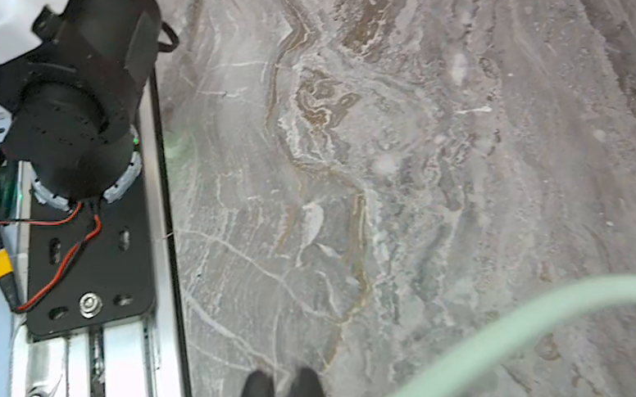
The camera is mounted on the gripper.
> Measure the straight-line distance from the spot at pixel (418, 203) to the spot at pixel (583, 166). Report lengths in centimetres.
13.3
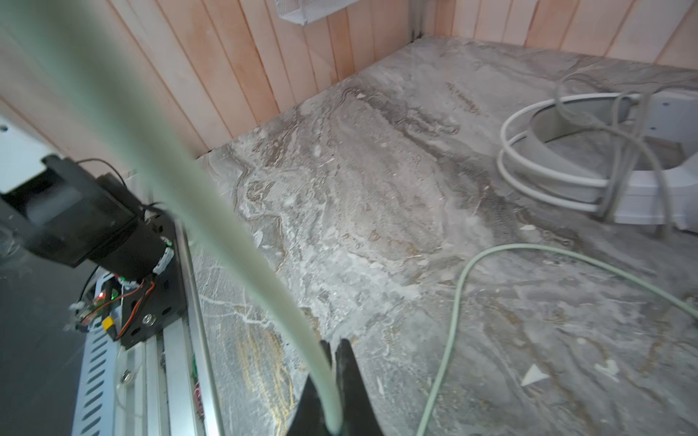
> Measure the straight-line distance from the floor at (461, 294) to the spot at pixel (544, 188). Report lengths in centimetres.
14.5
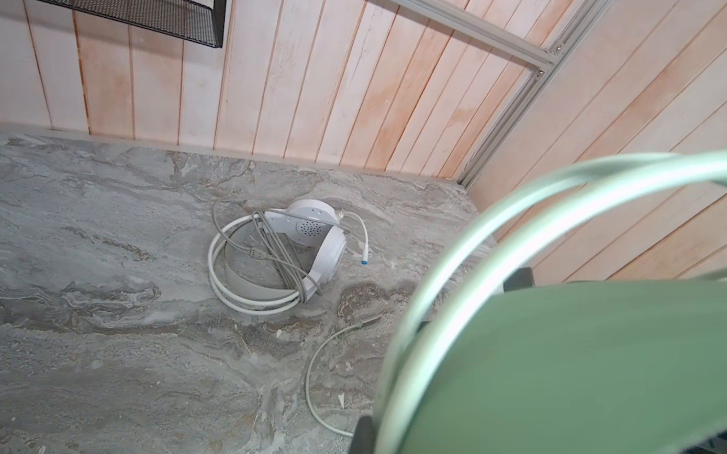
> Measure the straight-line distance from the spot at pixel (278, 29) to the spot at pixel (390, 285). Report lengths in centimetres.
48.3
